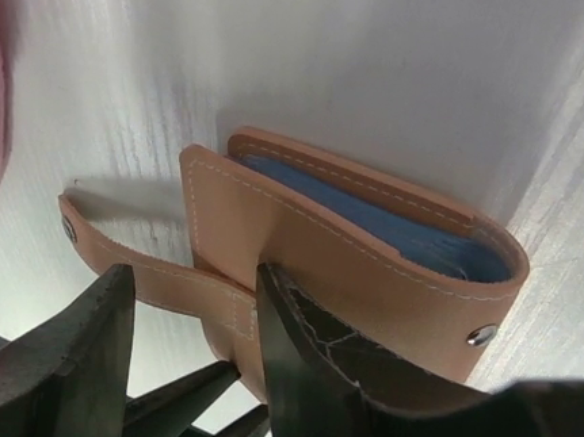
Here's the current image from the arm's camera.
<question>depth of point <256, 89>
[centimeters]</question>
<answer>13.3 cm</answer>
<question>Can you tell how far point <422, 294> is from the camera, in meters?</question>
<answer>0.134 m</answer>
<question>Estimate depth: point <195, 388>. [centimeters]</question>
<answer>18.5 cm</answer>
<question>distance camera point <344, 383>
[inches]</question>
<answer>3.0 in</answer>
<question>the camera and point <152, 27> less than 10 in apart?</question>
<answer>Yes</answer>
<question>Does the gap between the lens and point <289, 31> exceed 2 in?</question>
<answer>Yes</answer>
